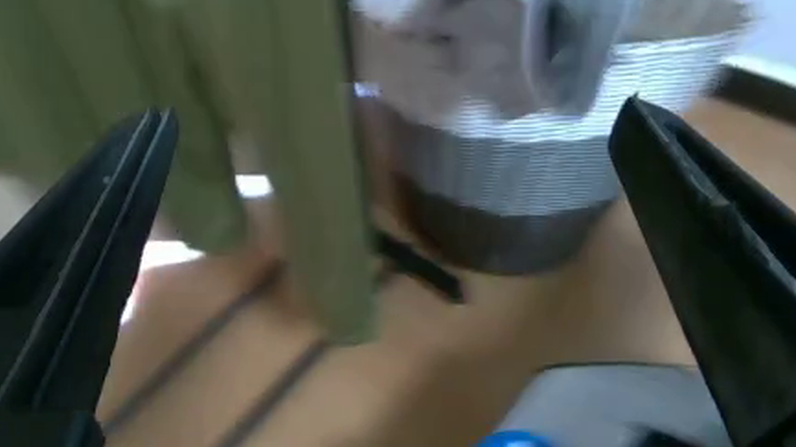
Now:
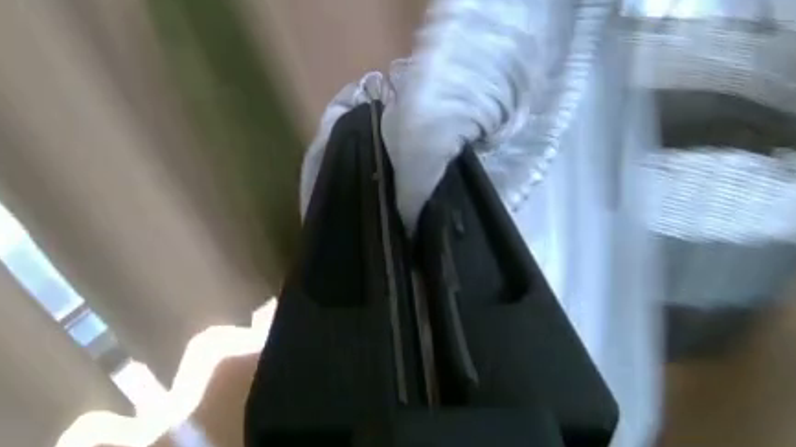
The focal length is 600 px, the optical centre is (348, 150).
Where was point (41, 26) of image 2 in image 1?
out of view
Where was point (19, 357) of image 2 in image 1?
out of view
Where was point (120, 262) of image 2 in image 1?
out of view
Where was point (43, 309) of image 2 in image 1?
out of view
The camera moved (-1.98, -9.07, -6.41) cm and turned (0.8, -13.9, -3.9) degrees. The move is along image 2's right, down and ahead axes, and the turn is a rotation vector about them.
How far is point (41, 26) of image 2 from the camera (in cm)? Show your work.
Match in image 1: out of view, so can't triangulate
Depth by eye ≈ 63.0 cm
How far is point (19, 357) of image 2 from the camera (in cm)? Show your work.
Match in image 1: out of view, so can't triangulate
Depth by eye ≈ 80.5 cm
